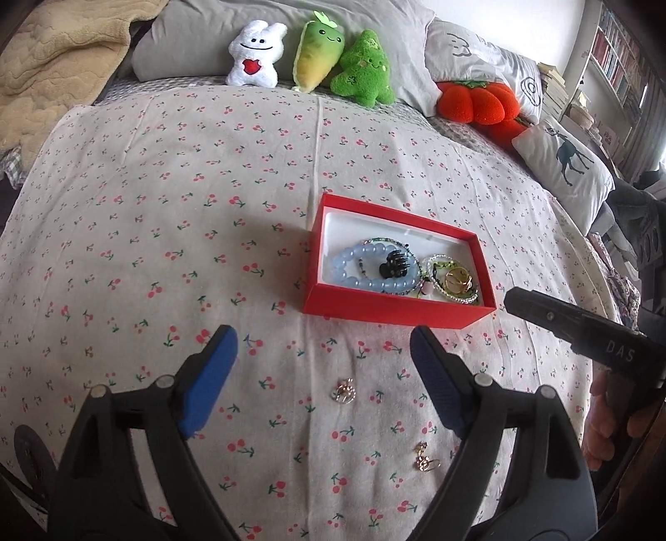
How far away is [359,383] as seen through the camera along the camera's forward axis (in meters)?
0.191

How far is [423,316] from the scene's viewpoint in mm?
213

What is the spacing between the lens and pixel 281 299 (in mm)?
216

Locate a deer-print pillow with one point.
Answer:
(570,167)

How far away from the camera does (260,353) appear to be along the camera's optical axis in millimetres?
182

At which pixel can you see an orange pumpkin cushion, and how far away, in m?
[479, 102], 0.564 m

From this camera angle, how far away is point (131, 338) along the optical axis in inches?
6.18

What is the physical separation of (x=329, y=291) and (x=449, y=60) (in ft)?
3.042

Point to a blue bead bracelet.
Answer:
(358, 281)

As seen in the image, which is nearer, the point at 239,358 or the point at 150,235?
the point at 239,358

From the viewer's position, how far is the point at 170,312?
0.587 ft

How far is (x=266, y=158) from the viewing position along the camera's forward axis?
31.9 centimetres

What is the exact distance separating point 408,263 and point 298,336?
0.115m

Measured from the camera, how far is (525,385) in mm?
206

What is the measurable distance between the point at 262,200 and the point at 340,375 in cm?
19.4

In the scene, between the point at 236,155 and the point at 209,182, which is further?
the point at 236,155

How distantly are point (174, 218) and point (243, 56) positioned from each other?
1.387 feet

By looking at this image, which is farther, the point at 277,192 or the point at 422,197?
the point at 422,197

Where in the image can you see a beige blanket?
(50, 75)

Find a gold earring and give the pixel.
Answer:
(425, 460)

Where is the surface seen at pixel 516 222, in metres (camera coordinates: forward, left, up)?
(0.405, -0.393, 0.079)

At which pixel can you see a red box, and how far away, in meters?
(329, 302), 0.195 meters

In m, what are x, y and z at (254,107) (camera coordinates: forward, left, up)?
(0.338, 0.104, 0.239)
